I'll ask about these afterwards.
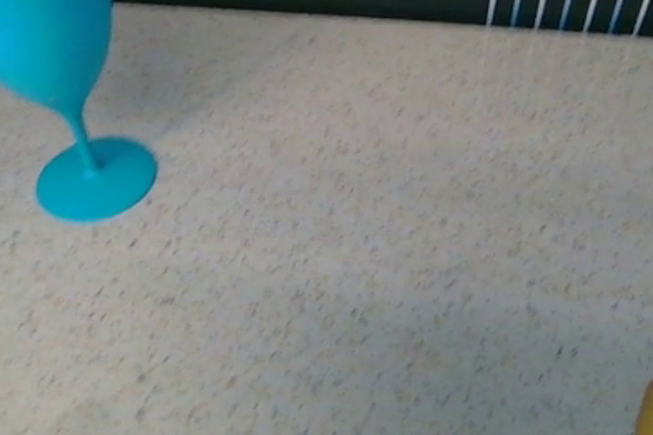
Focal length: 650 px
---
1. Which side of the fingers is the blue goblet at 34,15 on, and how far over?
Left: 4.8 inches.
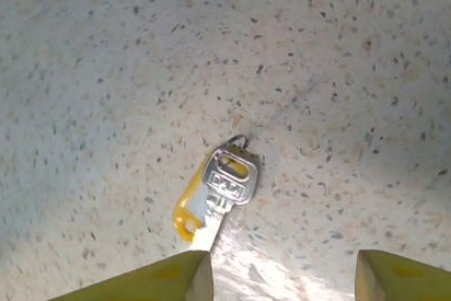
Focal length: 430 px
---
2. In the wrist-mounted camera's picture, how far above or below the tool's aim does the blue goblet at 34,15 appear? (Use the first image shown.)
Up: 0.3 inches.
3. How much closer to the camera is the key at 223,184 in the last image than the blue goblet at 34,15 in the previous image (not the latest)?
3.9 inches.
